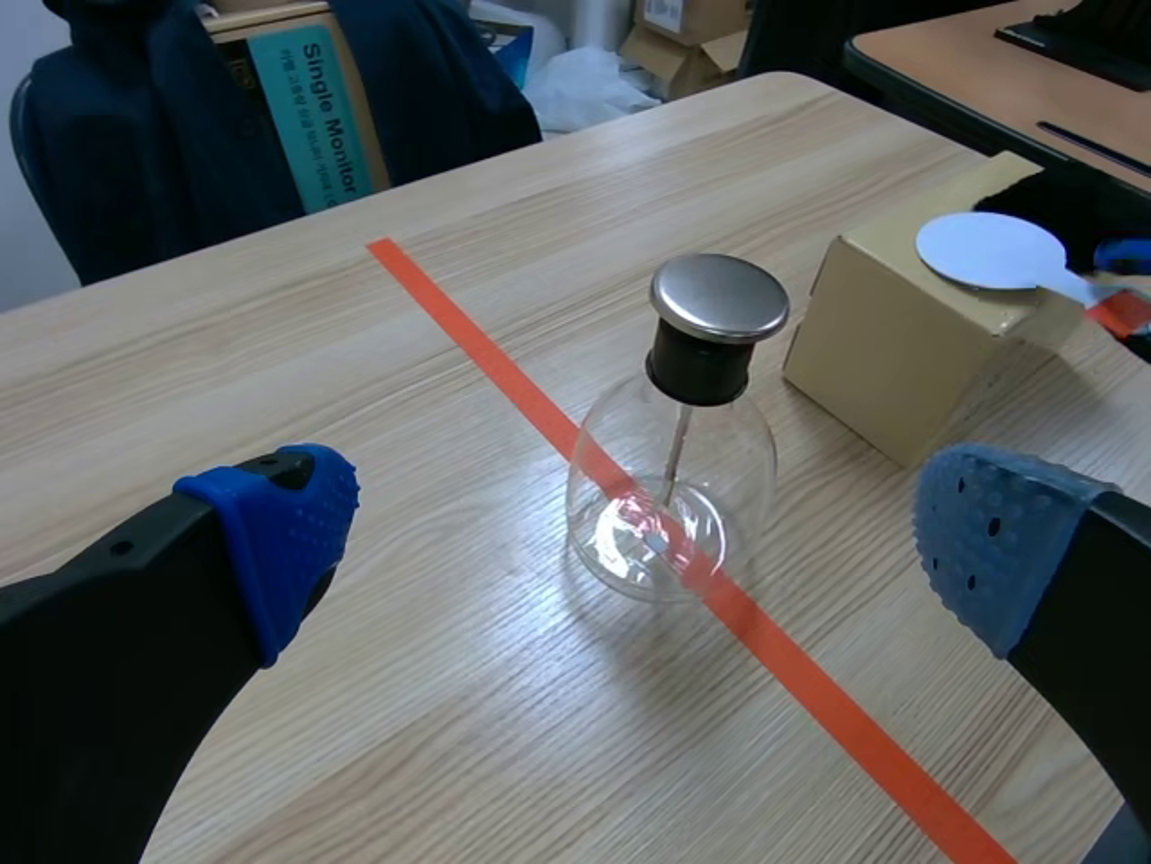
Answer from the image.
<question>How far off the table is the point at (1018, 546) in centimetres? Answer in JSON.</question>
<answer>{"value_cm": 23.4}</answer>
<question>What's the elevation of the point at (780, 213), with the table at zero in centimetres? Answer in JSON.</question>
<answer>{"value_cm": 0.0}</answer>
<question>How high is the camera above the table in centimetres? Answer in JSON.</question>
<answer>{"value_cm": 30.7}</answer>
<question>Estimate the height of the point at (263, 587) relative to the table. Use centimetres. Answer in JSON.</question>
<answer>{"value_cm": 22.5}</answer>
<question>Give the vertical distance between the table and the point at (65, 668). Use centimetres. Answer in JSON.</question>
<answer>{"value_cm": 24.4}</answer>
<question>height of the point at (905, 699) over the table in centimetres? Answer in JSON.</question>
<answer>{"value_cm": 0.0}</answer>
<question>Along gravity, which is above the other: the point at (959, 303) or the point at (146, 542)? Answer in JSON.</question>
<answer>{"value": "point at (146, 542)"}</answer>
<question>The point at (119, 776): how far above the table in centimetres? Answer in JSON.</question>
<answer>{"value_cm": 23.1}</answer>
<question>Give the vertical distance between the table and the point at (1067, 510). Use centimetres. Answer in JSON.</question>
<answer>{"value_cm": 24.3}</answer>
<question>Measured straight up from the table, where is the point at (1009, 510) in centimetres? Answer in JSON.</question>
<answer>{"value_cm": 23.6}</answer>
